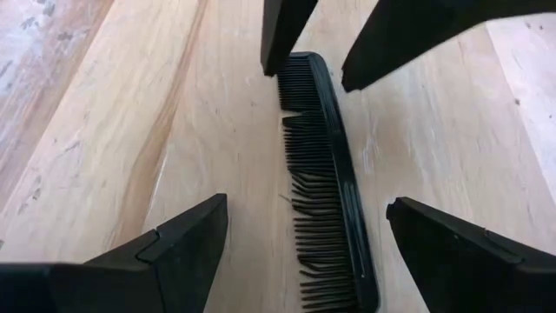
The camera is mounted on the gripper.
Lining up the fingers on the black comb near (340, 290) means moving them 12 mm right and 29 mm down.
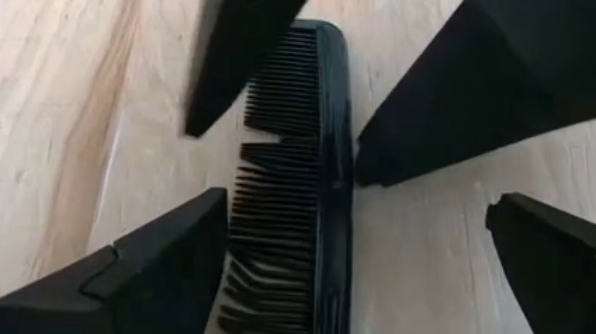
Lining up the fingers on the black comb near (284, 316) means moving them 18 mm left and 23 mm down.
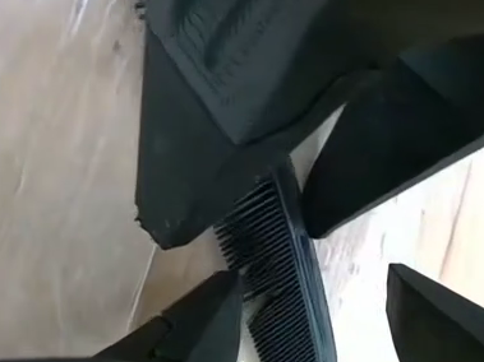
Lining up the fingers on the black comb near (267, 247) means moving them 13 mm left and 6 mm up.
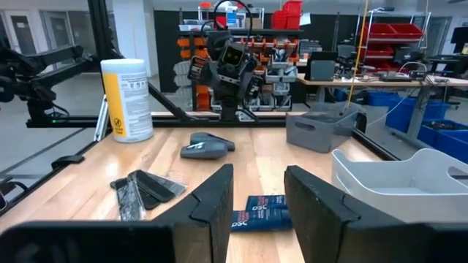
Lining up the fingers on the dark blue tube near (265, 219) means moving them 32 mm right and 176 mm down.
